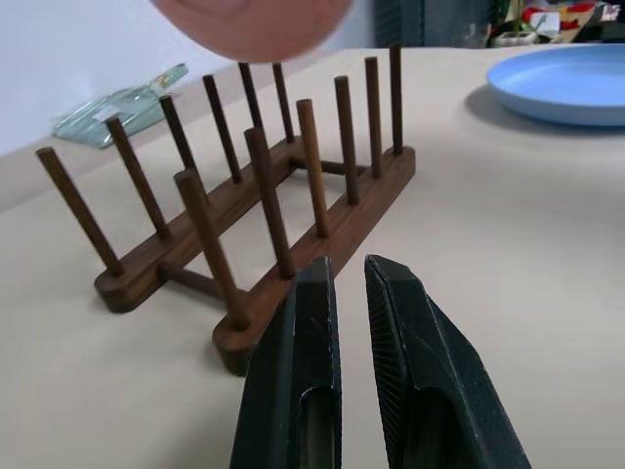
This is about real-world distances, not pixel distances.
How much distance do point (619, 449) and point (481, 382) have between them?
11.2cm

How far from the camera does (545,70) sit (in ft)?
1.432

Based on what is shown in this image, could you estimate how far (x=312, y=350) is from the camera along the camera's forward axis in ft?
0.215

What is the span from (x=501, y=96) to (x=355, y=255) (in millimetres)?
243

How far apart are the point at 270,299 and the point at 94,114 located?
490mm

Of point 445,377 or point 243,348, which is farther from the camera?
point 243,348

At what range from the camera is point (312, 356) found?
6.4 centimetres

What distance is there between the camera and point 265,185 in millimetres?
166

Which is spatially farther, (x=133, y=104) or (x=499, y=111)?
(x=133, y=104)

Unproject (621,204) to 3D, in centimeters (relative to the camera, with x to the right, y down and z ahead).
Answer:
(19.1, -2.0, 23.4)

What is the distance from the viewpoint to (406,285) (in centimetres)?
8.0

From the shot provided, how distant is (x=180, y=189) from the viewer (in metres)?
0.131

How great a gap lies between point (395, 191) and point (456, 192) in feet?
0.140

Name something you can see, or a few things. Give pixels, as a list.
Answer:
- pink plate [252, 21]

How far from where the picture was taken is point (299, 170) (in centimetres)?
33.6

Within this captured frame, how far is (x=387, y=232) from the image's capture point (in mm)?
248

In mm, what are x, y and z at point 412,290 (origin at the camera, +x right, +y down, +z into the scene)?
(21, 11, 78)

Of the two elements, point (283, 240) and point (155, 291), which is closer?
point (283, 240)
